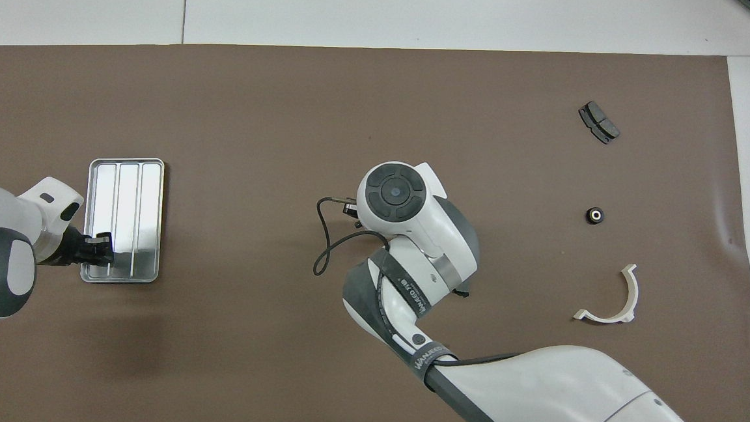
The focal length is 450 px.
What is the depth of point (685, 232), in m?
0.89
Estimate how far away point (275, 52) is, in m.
0.93
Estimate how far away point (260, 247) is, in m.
0.87
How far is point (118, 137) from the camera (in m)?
0.90
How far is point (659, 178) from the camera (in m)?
0.89
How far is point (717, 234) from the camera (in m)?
0.88
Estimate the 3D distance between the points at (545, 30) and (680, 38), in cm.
28.1
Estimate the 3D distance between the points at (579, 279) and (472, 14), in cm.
58.7
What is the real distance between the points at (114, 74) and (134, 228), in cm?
33.2
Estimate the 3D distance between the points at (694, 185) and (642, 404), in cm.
70.9
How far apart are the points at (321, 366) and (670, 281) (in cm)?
69.5
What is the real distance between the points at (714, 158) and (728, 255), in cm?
19.5
